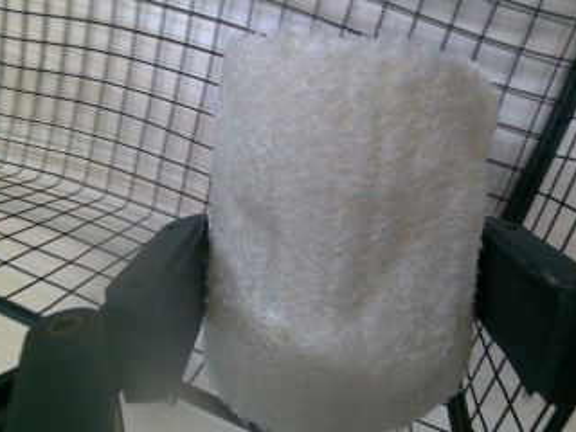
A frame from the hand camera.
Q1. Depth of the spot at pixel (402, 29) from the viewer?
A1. Approximately 0.145m.

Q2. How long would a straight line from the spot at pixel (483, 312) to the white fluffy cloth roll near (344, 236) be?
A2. Approximately 0.045m.

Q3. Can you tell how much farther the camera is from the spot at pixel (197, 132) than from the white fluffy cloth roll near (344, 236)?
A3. Approximately 0.112m.

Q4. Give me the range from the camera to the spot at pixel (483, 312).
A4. Approximately 0.088m.

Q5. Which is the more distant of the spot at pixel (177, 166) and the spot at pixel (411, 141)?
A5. The spot at pixel (177, 166).

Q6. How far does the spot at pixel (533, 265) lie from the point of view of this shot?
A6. Approximately 0.071m.

